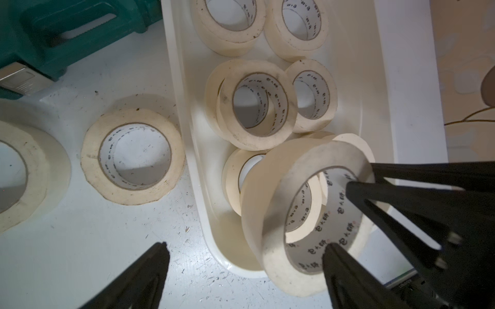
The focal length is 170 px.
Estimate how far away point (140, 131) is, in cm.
24.8
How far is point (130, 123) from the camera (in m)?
0.214
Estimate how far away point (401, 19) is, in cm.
43.2
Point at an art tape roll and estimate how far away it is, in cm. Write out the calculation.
Location: (117, 123)
Edge pixels: (121, 110), (142, 203)
Size in pixels = sqrt((142 - 121)^2 + (203 - 110)^2) = 95 px
Real size: about 11.1 cm
Depth = focal length * real size / size in pixels = 170 * 11.1 / 95 = 19.9 cm
